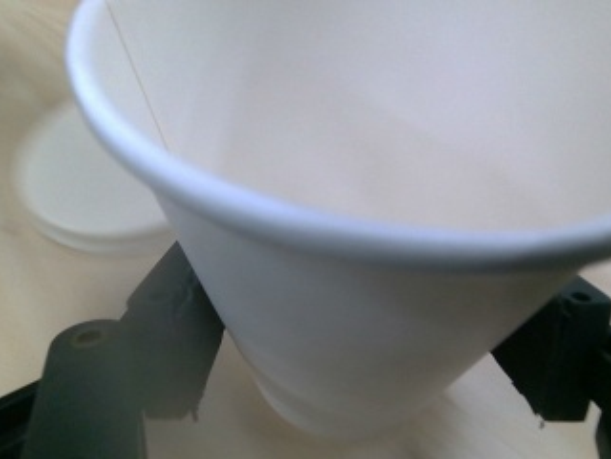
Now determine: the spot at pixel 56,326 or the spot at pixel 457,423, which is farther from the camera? The spot at pixel 56,326.
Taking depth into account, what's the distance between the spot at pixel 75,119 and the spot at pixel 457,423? 212 mm.
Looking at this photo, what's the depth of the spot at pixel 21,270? 159 mm.
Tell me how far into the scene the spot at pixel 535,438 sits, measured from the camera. 115 mm.
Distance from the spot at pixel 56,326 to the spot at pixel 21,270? 32 mm.
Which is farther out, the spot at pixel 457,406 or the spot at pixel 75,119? The spot at pixel 75,119.
